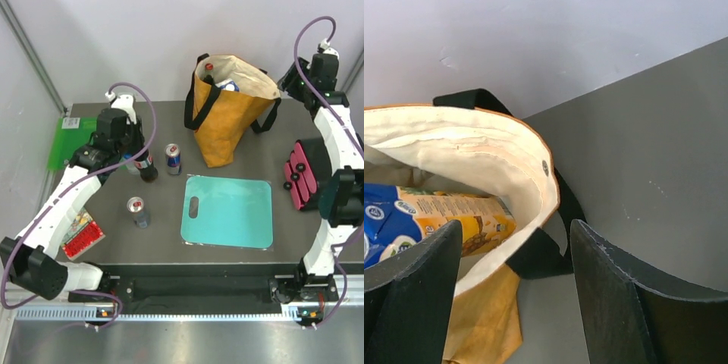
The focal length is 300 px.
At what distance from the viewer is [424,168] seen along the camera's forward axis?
0.309 metres

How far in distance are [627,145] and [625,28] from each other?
0.140 m

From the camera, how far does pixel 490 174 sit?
1.112 ft

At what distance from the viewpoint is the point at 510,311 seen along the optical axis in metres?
0.391

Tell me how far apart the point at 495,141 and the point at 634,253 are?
0.227 metres

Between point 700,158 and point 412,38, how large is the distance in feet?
1.139

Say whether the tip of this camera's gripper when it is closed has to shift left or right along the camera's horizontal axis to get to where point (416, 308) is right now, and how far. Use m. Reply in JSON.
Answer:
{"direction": "left", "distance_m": 0.021}

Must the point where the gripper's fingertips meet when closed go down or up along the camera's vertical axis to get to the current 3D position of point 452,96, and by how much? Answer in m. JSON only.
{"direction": "up", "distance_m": 0.087}

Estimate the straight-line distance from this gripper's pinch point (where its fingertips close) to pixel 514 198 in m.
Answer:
0.251

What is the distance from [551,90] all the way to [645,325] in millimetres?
385

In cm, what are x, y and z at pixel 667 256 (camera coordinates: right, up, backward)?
(14.3, -8.8, -36.0)

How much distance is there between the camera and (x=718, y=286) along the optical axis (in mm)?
336

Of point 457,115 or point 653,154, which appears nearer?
point 457,115

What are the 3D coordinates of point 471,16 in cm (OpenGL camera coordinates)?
(-7.0, 15.6, -27.6)

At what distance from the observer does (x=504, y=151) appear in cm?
27.5

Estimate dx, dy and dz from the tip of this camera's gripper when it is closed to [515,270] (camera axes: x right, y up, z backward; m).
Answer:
(-0.004, -0.034, -0.036)

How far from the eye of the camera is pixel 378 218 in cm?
24.0

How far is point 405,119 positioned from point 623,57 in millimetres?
280

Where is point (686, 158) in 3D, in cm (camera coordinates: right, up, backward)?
(17.1, 2.9, -37.5)

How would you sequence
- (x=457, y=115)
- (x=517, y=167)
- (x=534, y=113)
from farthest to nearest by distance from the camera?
(x=534, y=113) → (x=517, y=167) → (x=457, y=115)

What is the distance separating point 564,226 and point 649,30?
0.258 metres

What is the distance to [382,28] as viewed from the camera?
264mm

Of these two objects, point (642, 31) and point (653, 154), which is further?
point (653, 154)

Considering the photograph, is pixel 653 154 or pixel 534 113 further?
pixel 534 113

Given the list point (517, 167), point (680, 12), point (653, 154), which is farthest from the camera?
point (653, 154)

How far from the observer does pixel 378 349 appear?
0.061 m

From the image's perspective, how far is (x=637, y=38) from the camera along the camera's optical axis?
0.354m
